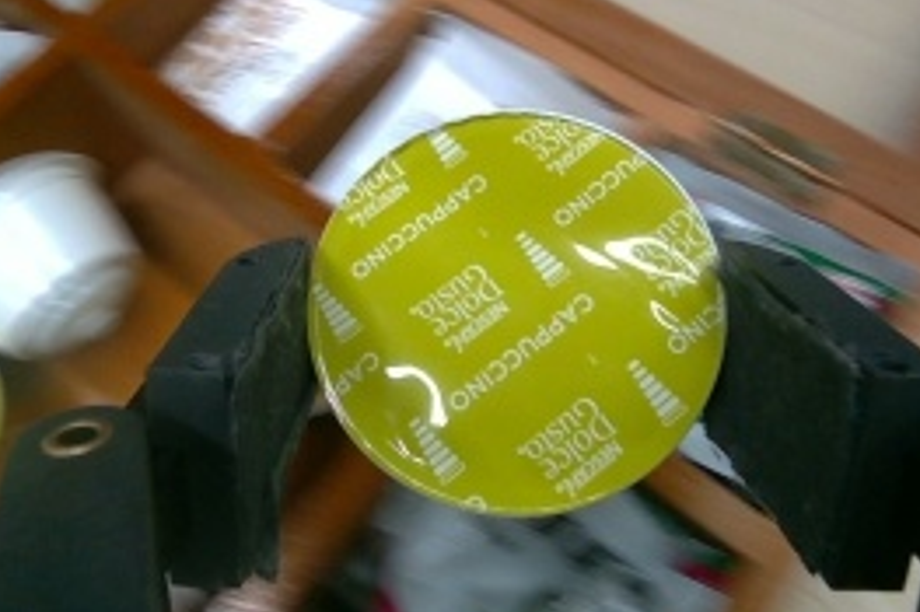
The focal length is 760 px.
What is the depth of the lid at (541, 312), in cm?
8.2
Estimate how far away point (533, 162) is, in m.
0.09
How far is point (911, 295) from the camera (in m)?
0.14
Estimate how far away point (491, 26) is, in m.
0.17
